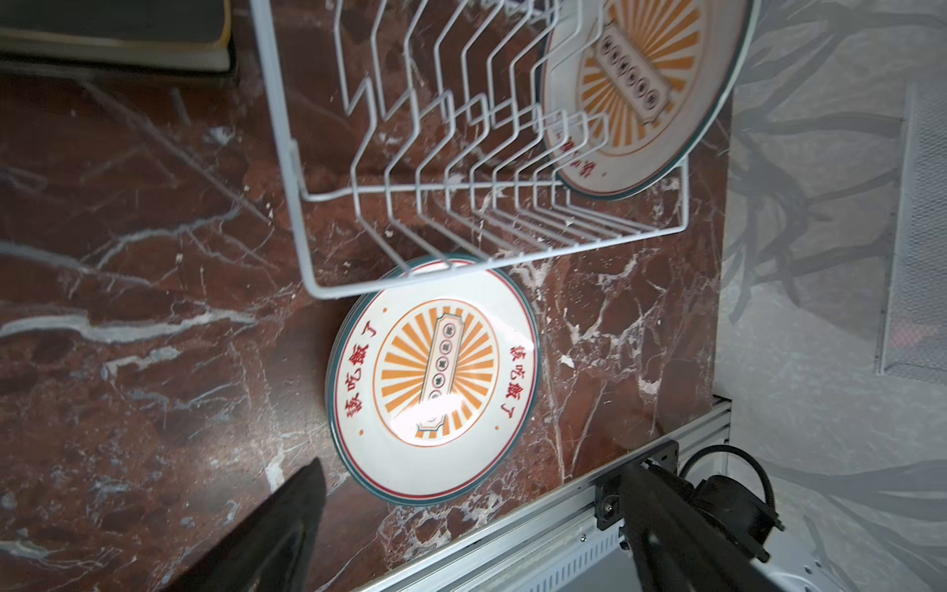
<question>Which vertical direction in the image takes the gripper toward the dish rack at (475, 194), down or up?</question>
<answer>up</answer>
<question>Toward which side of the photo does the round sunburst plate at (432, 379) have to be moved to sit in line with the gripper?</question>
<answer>right</answer>
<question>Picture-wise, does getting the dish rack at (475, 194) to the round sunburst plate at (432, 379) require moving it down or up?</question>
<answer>down</answer>
